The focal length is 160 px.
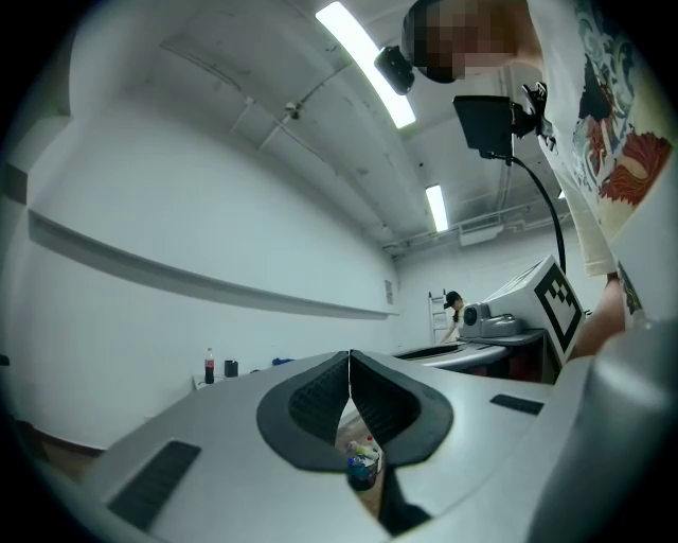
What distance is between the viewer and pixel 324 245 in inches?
80.23

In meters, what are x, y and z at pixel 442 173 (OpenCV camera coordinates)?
(1.552, -1.549, 2.018)

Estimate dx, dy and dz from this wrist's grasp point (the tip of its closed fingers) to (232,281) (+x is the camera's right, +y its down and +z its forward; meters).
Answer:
(-0.847, 0.015, 0.969)

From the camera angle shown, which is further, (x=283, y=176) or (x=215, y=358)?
(x=283, y=176)

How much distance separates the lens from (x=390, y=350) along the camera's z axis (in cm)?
308.9

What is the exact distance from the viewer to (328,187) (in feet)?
6.943

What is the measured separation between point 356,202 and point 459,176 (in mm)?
1761

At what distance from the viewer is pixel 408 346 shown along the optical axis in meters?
3.335

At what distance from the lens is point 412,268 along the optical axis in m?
3.765

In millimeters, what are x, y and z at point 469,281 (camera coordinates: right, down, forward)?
(2746, 192, 2919)

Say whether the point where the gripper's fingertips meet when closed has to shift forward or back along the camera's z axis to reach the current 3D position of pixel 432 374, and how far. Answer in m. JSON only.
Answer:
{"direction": "back", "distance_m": 0.042}

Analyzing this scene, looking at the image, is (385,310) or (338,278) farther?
(385,310)

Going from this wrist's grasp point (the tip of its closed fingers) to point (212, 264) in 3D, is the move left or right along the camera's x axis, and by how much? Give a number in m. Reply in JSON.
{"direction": "left", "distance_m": 0.953}

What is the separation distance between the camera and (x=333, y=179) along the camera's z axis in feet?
6.549

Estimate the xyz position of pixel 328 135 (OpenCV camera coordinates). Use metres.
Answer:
(-0.163, -1.644, 1.560)

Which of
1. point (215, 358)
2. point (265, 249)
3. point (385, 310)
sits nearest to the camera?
point (215, 358)

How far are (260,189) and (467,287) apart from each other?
4.012m

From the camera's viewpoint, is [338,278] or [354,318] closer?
[338,278]

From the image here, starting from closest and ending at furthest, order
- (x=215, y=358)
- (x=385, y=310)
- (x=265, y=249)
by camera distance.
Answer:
1. (x=215, y=358)
2. (x=265, y=249)
3. (x=385, y=310)

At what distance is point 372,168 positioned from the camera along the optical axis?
6.587 feet

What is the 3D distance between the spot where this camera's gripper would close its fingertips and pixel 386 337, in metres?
3.326

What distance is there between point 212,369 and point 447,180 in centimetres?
358.5

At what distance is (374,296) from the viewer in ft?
9.179

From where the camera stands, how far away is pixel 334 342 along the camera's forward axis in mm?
1960

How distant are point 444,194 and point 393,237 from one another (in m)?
1.253

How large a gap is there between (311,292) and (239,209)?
107.7 centimetres

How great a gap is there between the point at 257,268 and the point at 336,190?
5.264ft
